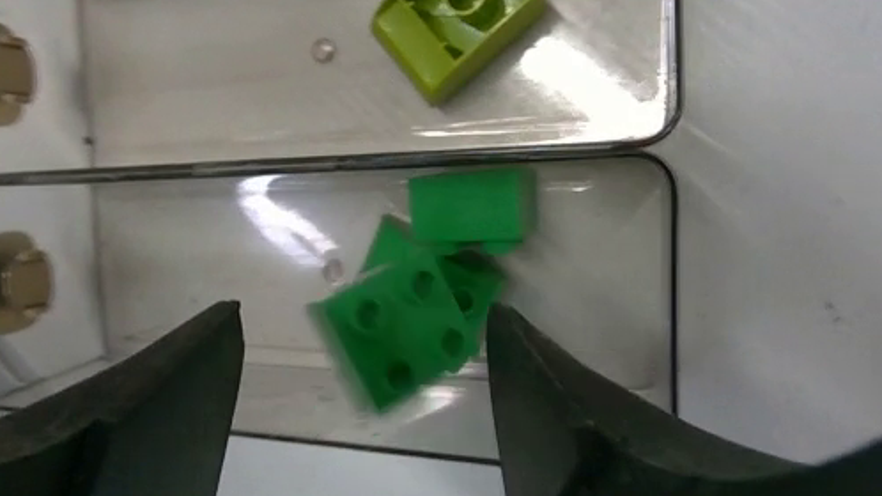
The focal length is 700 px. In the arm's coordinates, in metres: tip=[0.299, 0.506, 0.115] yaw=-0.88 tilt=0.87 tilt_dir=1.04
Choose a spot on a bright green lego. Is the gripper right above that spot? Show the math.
Bright green lego: pixel (466, 0)
Spot straight below the gripper: (448, 282)
Error right in the picture ≈ 0.003 m
Error up in the picture ≈ 0.083 m
Picture right, in the arm's axes = (cos(yaw), sin(yaw)) = (cos(-0.88), sin(-0.88)) = (0.637, -0.771)
Picture up, in the arm's axes = (-sin(yaw), cos(yaw)) = (0.771, 0.637)
Move = error right * picture right + error up * picture up = 0.003 * (0.637, -0.771) + 0.083 * (0.771, 0.637) = (0.066, 0.051) m
Goal = tip + move = (0.299, 0.506) + (0.066, 0.051) = (0.365, 0.557) m
Distance to move = sqrt(0.066^2 + 0.051^2) = 0.083 m
Lined up (within 0.02 m)? 0.083 >= 0.02, so no
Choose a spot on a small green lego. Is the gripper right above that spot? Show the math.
Small green lego: pixel (482, 209)
Spot straight below the gripper: (448, 282)
Error right in the picture ≈ 0.011 m
Error up in the picture ≈ 0.022 m
Picture right, in the arm's axes = (cos(yaw), sin(yaw)) = (cos(-0.88), sin(-0.88)) = (0.637, -0.771)
Picture up, in the arm's axes = (-sin(yaw), cos(yaw)) = (0.771, 0.637)
Move = error right * picture right + error up * picture up = 0.011 * (0.637, -0.771) + 0.022 * (0.771, 0.637) = (0.024, 0.006) m
Goal = tip + move = (0.299, 0.506) + (0.024, 0.006) = (0.323, 0.512) m
Distance to move = sqrt(0.024^2 + 0.006^2) = 0.025 m
Lined up (within 0.02 m)? 0.025 >= 0.02, so no
